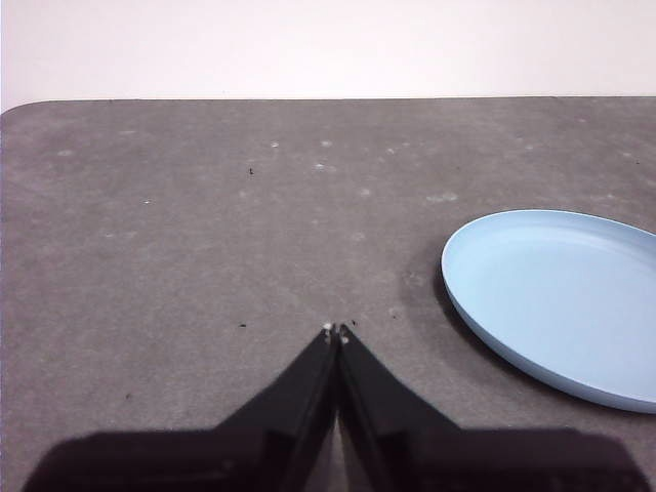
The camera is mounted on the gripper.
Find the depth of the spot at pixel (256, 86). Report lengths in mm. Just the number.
744
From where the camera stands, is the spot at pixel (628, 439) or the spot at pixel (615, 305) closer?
spot at pixel (628, 439)
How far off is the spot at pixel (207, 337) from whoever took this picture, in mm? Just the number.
298
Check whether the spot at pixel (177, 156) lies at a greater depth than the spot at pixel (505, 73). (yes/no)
No.
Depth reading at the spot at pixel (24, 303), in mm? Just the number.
320
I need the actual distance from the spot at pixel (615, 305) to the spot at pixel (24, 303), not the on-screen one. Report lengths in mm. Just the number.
410
